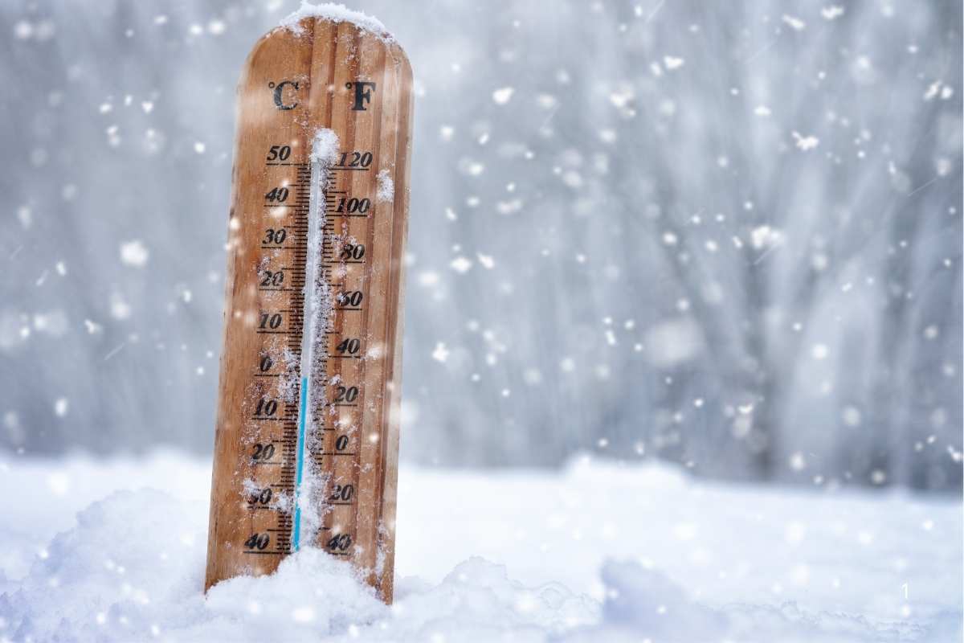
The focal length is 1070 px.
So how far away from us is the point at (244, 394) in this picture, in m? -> Depth: 0.336 m.
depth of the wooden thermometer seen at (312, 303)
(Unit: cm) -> 33.7 cm or so.
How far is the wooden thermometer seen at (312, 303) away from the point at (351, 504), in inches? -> 2.5 in
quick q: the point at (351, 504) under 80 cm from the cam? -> yes
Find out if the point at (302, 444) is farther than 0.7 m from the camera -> no
